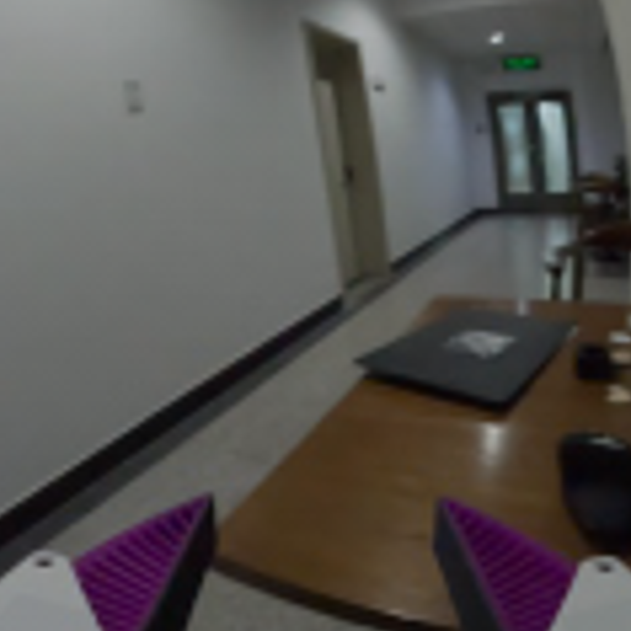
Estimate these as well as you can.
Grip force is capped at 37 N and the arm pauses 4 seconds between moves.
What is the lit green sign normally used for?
It shows people the way out of the building.
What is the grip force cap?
37 N
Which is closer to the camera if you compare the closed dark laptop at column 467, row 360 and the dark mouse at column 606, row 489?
the dark mouse
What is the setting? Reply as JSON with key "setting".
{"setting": "indoor hallway"}
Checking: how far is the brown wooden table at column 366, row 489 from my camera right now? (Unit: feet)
roughly 1.3 ft
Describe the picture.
A gripper with purple ridged fingers faces a brown table holding a flat dark laptop-like object, with a white-walled corridor and double doors behind.
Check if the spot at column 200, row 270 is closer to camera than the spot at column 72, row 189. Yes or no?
no
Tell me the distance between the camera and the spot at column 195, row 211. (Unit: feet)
roughly 7.0 ft
